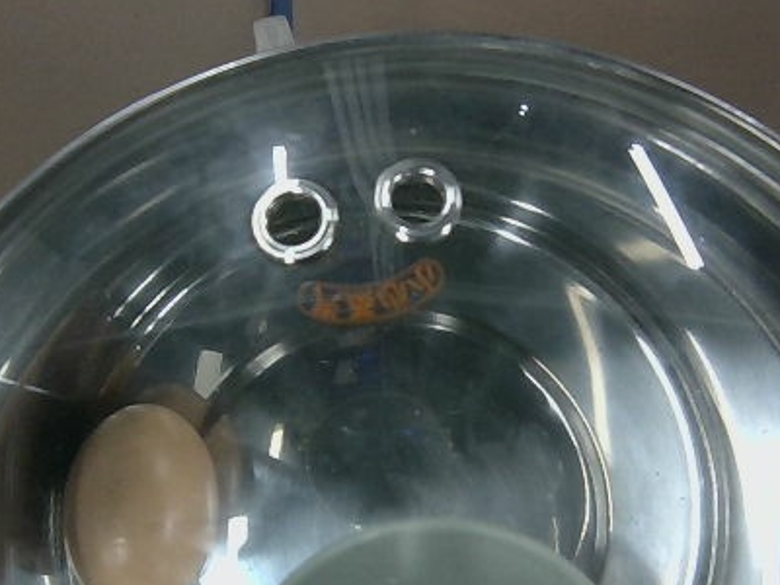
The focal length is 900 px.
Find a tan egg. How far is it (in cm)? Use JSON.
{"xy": [143, 496], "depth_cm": 24.0}
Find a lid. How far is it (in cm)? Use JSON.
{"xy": [511, 283], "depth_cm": 24.6}
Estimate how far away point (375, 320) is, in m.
0.257
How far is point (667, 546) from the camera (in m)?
0.258
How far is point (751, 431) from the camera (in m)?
0.227
